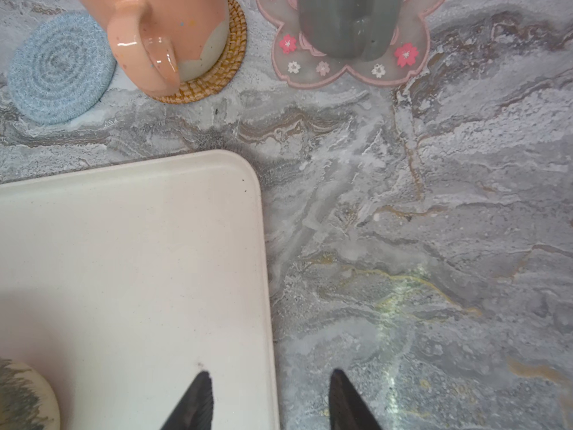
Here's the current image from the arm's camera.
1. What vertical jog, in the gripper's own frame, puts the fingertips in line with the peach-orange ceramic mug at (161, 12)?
Move 11.4 cm up.
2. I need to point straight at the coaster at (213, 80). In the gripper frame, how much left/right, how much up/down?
The gripper should go 4.2 cm left and 7.7 cm up.
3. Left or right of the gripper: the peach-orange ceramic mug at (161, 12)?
Left, no doubt.
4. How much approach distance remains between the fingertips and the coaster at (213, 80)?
Still 19.9 cm.
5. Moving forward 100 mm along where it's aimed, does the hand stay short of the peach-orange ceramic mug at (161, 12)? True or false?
True
